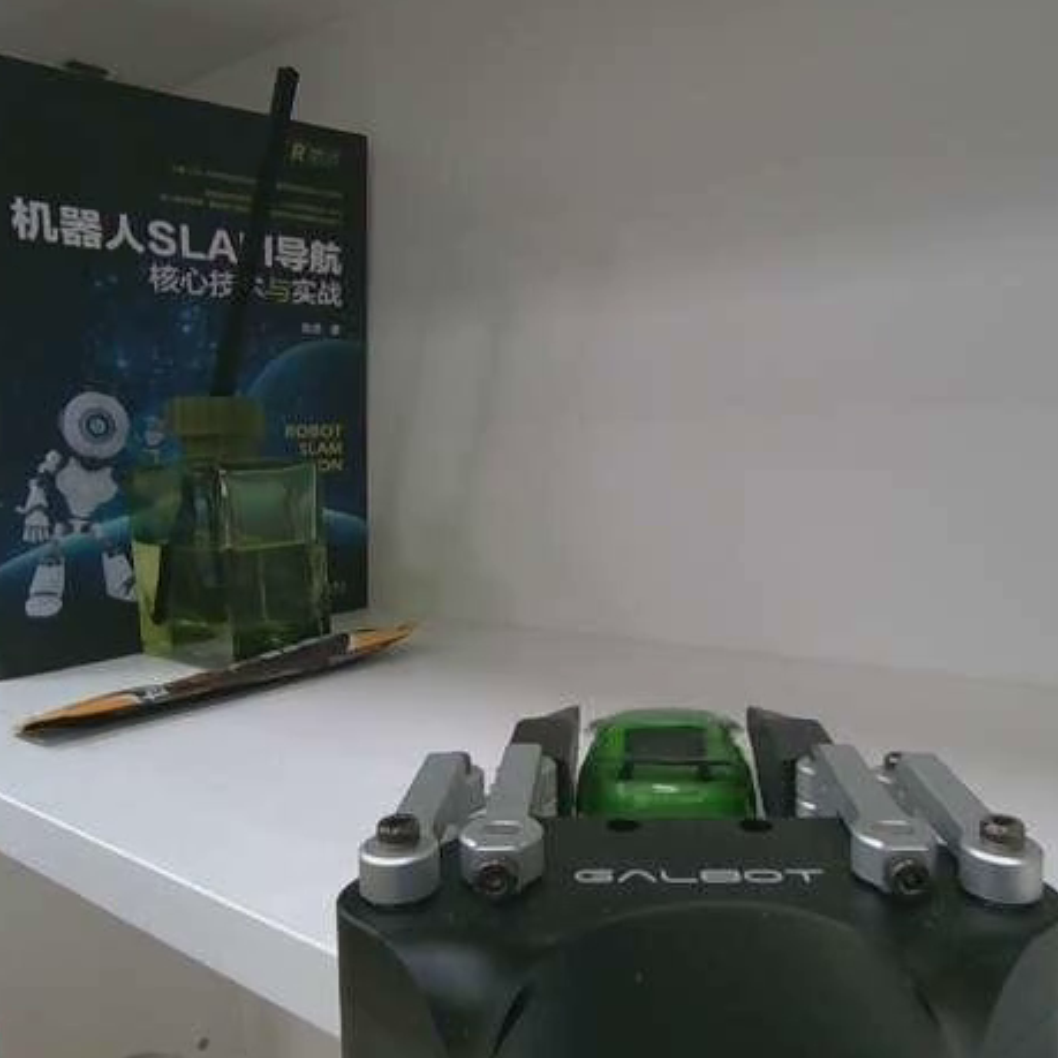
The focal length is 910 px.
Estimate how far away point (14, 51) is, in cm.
51.1
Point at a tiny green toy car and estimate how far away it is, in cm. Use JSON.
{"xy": [671, 764], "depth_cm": 20.0}
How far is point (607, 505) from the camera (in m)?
0.41
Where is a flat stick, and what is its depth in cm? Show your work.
Pixel: (220, 681)
Endpoints: (24, 735), (409, 631)
Apparent size = √((409 - 24)² + (735 - 631)²) = 399 px
Physical size ≈ 14.6 cm
Depth = focal length · physical size / apparent size = 910 · 14.6 / 399 = 33.3 cm
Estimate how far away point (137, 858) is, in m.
0.21
